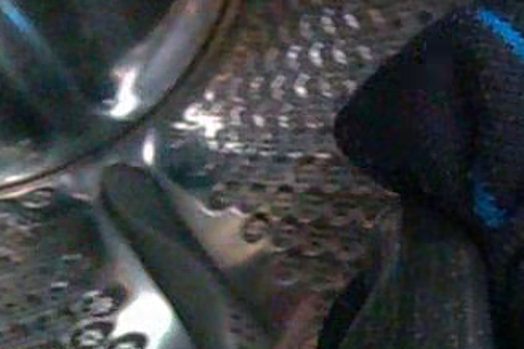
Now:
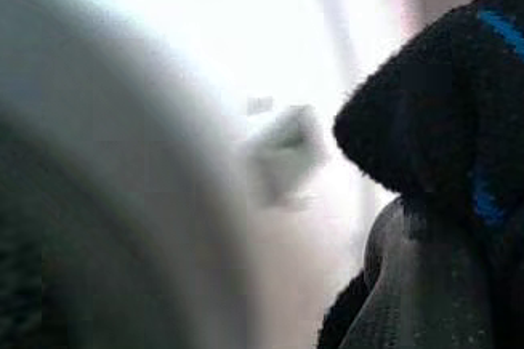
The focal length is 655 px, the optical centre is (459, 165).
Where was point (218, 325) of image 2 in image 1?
out of view
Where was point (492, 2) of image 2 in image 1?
on the gripper
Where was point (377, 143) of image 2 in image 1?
on the gripper
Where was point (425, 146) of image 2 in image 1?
on the gripper
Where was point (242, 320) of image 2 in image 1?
out of view
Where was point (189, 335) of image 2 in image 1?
out of view
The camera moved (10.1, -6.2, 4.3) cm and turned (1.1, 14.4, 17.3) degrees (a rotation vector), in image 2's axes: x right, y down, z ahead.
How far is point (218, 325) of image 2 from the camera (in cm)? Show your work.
Match in image 1: out of view, so can't triangulate
Depth ≈ 22.0 cm
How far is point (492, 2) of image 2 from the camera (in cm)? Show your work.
Match in image 1: it moves with the camera, so can't triangulate
Depth ≈ 8.0 cm
